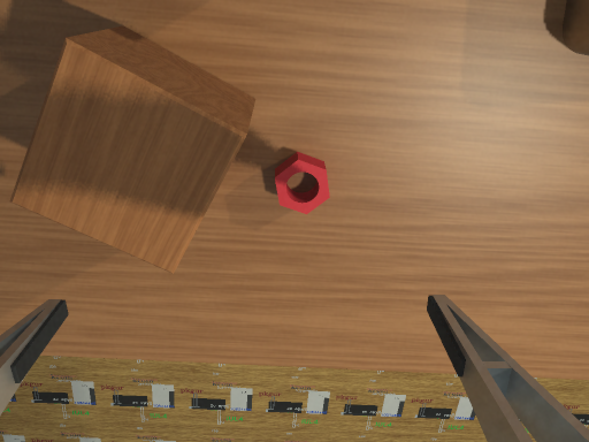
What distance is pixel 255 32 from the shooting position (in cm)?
16.6

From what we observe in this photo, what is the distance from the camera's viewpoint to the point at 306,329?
0.220 meters

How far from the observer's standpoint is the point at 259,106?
0.177 metres

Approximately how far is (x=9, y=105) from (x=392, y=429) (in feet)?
4.993

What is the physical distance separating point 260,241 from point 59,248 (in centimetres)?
8.3

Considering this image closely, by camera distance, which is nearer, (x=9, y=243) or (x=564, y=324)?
(x=9, y=243)

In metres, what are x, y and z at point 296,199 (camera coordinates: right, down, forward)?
(0.001, -0.008, 0.184)

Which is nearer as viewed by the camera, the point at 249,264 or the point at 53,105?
the point at 53,105

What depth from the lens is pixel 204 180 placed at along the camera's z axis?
0.135 m

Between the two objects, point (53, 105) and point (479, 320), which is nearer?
point (53, 105)

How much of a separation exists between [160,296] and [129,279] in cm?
1.5

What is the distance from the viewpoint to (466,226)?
7.87 inches

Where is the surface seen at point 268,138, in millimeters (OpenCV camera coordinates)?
(-10, -31, 182)

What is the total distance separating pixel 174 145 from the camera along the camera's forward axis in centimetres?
13.1

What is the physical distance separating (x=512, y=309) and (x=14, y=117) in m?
0.220

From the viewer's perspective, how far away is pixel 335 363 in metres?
0.229

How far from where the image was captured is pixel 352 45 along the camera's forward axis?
0.553ft
